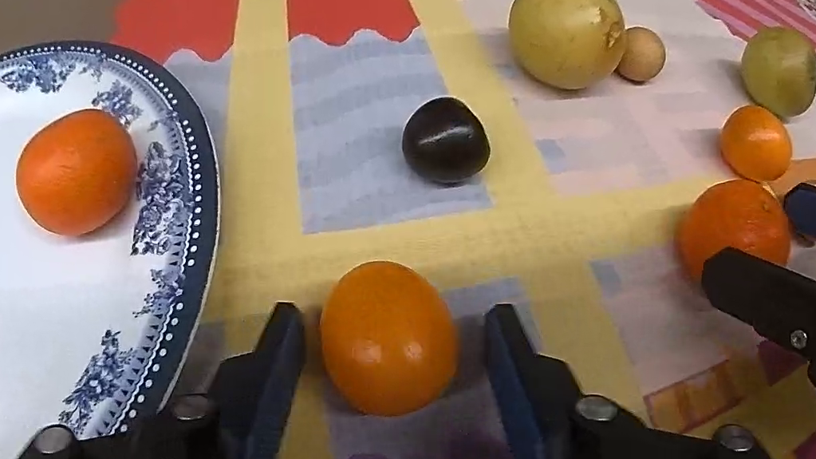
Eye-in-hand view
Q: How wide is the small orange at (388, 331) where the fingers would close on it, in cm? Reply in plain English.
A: The real-world width of the small orange at (388, 331) is close to 3.0 centimeters.
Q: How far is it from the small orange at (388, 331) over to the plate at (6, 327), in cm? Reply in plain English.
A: The small orange at (388, 331) and the plate at (6, 327) are 11.7 centimeters apart.
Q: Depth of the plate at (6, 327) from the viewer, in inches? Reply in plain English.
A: Along the camera's viewing axis, the plate at (6, 327) is 4.3 inches out.
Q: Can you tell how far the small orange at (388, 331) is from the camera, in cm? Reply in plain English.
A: The small orange at (388, 331) appears at a camera distance of 10.0 centimeters.
